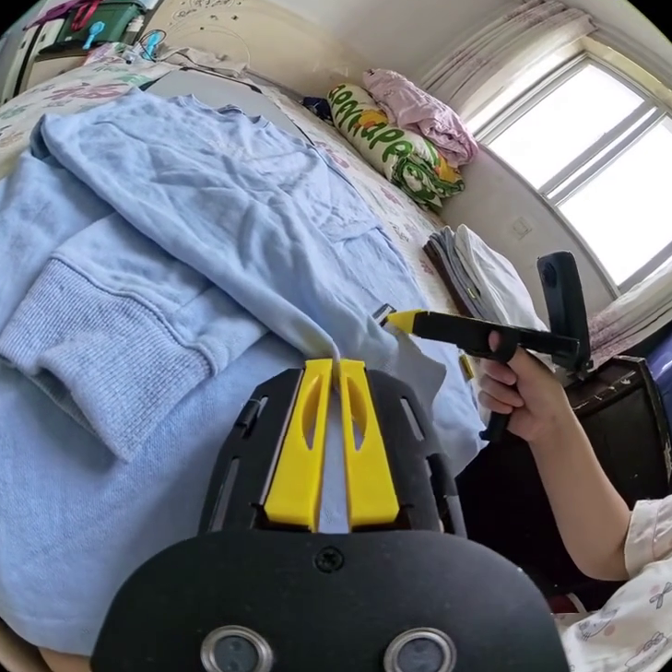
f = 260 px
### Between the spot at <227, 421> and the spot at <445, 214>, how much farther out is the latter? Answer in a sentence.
The spot at <445, 214> is more remote from the camera than the spot at <227, 421> by 176.5 cm.

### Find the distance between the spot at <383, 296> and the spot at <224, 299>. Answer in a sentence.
A straight line from the spot at <383, 296> to the spot at <224, 299> would be 27.2 cm long.

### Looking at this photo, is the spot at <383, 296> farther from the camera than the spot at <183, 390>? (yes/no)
yes

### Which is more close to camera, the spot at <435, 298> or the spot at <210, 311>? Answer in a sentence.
Of the two, the spot at <435, 298> and the spot at <210, 311>, the one nearest the camera is the spot at <210, 311>.

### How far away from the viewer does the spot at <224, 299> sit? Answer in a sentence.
In this image, the depth of the spot at <224, 299> is roughly 22.9 cm.

